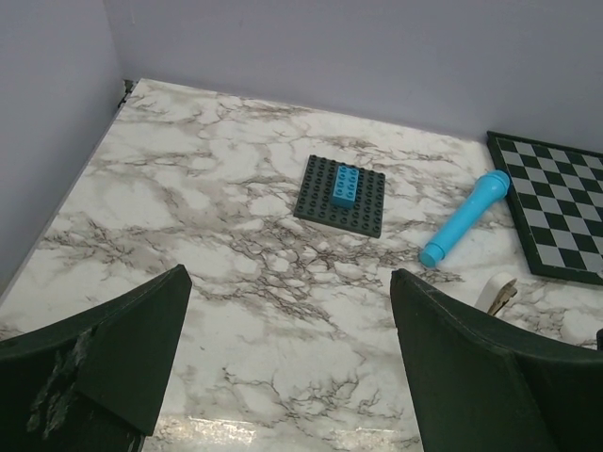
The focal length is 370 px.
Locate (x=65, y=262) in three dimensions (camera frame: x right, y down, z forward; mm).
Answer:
(-282, 38, 432)

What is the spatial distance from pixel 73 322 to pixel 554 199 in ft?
2.356

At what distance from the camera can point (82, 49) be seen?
0.537 metres

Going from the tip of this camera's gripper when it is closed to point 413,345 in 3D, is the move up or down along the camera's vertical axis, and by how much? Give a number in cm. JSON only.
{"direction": "down", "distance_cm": 1.9}

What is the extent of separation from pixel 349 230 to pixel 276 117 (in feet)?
0.871

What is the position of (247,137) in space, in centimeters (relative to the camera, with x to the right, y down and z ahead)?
(-9.5, -15.6, 61.5)

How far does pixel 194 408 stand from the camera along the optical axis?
0.365 m

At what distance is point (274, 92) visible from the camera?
26.78 inches

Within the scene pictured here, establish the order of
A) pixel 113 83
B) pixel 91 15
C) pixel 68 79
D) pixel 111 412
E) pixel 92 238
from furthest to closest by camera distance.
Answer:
1. pixel 113 83
2. pixel 91 15
3. pixel 68 79
4. pixel 92 238
5. pixel 111 412

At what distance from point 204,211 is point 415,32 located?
42.9cm

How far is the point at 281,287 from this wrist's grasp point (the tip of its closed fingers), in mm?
315

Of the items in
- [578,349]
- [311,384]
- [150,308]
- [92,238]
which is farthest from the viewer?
[92,238]

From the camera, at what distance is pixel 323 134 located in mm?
651

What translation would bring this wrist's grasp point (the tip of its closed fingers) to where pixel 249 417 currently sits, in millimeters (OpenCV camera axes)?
(-49, 169, 219)

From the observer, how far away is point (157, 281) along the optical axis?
0.126 meters

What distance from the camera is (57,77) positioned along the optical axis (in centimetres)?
48.9

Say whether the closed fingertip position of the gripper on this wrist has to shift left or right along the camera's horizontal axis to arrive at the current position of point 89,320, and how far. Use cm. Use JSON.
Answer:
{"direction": "left", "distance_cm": 4.7}

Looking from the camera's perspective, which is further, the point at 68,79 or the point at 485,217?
the point at 485,217

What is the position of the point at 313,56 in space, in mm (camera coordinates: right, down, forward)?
(16, -294, 622)

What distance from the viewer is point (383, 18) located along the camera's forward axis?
0.565 metres

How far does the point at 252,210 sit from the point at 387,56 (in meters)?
0.348

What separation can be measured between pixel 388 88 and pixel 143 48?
0.434 metres

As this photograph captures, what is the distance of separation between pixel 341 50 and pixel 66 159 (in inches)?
18.10

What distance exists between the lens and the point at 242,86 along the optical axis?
0.673 meters

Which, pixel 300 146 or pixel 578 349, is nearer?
pixel 578 349

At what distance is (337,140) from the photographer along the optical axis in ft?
2.122

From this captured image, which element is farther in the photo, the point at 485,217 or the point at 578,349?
the point at 485,217
